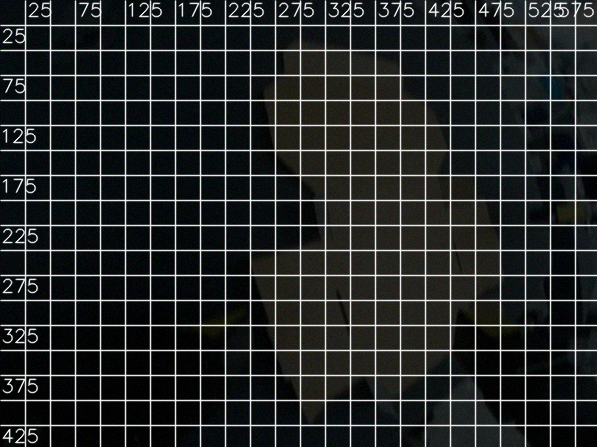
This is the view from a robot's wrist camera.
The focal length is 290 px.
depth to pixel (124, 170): 0.190 m
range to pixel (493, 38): 0.908 m
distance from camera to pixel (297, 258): 0.239 m
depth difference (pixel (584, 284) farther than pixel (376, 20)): 0.385 m
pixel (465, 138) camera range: 0.408 m
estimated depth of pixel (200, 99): 0.227 m
